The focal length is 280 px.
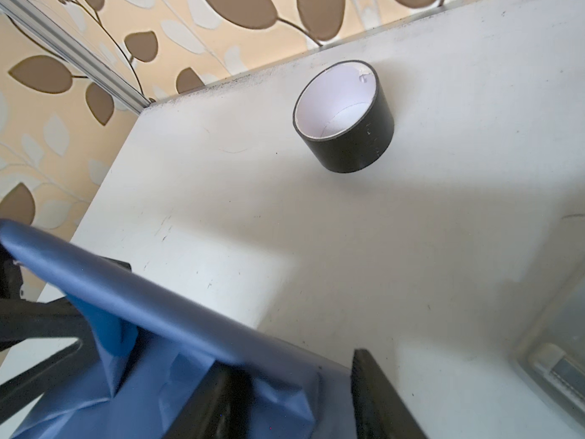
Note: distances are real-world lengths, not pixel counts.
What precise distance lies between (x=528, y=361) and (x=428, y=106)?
0.646 ft

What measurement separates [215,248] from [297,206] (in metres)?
0.111

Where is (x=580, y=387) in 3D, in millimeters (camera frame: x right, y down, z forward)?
(115, 62, 114)

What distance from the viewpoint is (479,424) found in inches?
6.22

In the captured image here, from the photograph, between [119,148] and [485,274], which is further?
[119,148]

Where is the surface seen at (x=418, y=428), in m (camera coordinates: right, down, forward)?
(0.028, 0.043, 0.065)

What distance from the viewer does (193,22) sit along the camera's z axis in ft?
1.450

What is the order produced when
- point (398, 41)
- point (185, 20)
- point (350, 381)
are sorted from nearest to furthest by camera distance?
point (350, 381) → point (398, 41) → point (185, 20)

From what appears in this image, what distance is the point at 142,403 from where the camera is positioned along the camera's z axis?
0.108 m

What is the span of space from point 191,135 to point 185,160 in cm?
5.0

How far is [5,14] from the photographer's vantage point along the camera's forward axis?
1.697ft

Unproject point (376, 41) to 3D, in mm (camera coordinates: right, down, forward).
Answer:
(99, -195, 320)

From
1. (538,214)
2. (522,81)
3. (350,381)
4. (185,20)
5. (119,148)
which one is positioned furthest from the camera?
(119,148)

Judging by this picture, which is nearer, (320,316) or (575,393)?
(575,393)

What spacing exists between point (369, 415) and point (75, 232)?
67.5cm

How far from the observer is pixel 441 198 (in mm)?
214

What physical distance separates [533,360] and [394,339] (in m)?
0.077

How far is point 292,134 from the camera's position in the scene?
13.26 inches

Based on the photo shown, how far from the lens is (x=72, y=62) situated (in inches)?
23.61

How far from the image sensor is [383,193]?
24.2 centimetres

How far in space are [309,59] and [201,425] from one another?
401 millimetres

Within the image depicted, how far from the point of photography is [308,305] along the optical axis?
23.9 centimetres
